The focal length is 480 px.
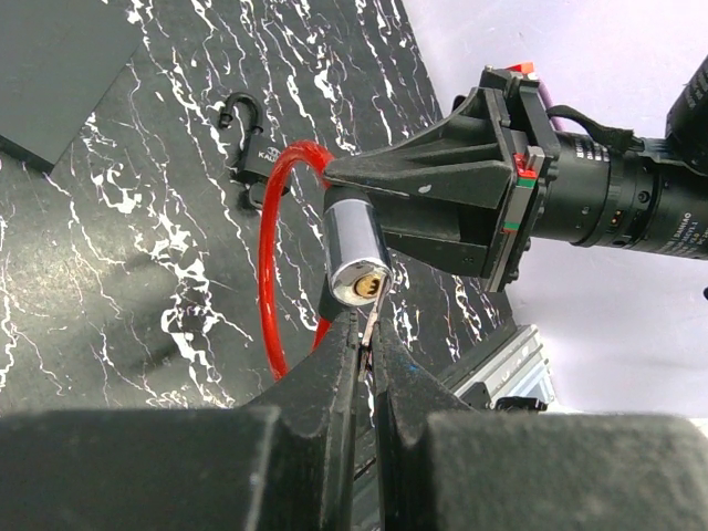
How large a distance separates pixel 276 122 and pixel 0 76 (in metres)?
0.259

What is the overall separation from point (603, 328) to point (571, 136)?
23.78 inches

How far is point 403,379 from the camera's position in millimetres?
92

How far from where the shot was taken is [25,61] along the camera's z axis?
378mm

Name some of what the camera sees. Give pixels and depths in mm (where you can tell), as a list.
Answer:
- small black carabiner (245,134): 524 mm
- tiny silvery key (371,314)

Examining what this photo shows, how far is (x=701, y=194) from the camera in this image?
22.2 centimetres

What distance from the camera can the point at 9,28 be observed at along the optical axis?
1.235 ft

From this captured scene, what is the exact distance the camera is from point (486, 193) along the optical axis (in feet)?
0.676

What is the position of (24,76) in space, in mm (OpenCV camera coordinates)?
(-254, -146, 376)

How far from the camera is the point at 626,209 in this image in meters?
0.227

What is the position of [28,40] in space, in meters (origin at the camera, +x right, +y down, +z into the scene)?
(-0.256, -0.177, 0.383)

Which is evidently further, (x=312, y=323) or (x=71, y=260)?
(x=312, y=323)

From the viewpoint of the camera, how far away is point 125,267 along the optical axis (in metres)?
0.418

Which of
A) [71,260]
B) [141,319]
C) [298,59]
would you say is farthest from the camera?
[298,59]

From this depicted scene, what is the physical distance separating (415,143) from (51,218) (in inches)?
12.31

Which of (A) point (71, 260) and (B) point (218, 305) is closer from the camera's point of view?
(A) point (71, 260)

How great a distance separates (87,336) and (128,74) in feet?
0.801

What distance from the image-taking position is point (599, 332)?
0.747 meters
